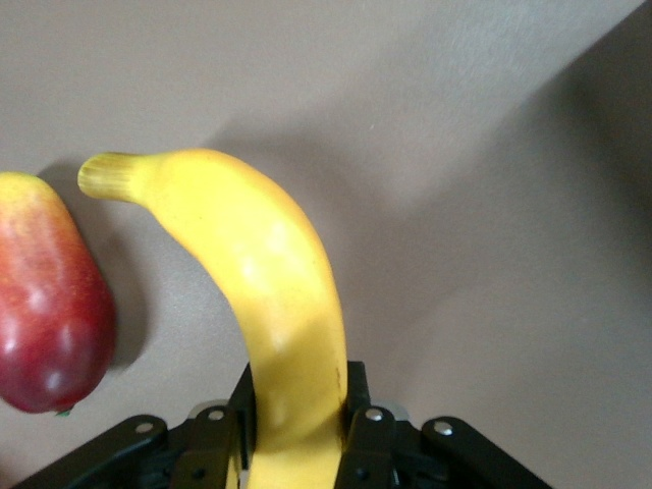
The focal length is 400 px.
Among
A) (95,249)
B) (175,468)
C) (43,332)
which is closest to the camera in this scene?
(175,468)

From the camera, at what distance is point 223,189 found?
0.126m

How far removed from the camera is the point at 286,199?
0.438 feet

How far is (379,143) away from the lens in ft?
0.658

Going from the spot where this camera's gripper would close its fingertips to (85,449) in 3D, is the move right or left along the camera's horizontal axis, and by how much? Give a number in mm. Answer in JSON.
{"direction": "left", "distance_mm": 54}

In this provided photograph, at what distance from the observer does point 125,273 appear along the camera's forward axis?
0.222 metres

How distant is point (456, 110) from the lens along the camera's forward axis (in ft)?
0.640

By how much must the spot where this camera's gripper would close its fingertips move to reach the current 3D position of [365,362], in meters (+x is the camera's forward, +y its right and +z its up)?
(0.056, 0.030, -0.001)

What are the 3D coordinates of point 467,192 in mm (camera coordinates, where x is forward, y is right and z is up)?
(201, 70, 29)

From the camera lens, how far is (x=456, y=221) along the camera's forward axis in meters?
0.204

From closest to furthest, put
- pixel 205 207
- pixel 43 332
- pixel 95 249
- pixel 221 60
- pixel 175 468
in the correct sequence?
pixel 175 468 < pixel 205 207 < pixel 43 332 < pixel 221 60 < pixel 95 249

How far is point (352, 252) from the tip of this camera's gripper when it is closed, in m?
0.080

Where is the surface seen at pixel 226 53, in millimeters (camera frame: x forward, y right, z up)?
(199, -52, 99)

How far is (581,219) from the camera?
7.85 inches

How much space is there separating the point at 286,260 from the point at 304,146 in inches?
3.85

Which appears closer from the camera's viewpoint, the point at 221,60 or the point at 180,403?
the point at 221,60

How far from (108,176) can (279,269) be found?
7.2cm

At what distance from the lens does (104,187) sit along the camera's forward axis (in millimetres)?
141

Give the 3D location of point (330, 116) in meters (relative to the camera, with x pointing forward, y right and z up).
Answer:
(0.200, 0.001, 0.067)

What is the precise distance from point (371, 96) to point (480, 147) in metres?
0.060

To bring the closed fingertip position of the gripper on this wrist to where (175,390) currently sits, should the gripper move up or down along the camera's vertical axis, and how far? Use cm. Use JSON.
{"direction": "down", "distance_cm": 2.2}

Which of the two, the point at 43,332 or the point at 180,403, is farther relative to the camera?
the point at 180,403

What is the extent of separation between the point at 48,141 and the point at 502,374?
0.279 metres

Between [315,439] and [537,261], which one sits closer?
[315,439]

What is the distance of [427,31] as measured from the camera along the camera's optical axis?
190 millimetres

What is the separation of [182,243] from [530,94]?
0.175 m

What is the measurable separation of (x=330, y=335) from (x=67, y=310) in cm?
13.4
